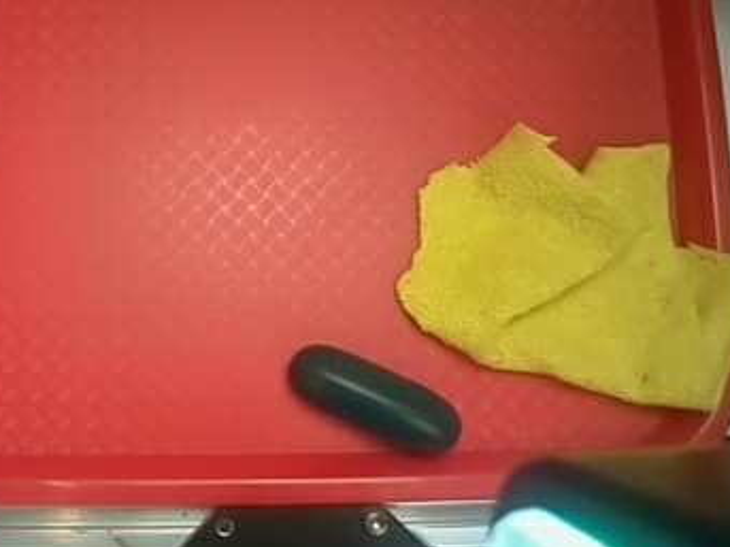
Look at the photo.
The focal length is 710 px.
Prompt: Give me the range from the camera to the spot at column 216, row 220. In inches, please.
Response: 11.7 inches

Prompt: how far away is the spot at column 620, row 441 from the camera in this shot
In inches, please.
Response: 12.5 inches

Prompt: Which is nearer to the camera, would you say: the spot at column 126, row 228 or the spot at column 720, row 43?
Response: the spot at column 126, row 228

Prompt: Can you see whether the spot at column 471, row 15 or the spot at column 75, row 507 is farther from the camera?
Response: the spot at column 471, row 15

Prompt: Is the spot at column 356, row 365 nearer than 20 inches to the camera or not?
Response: yes

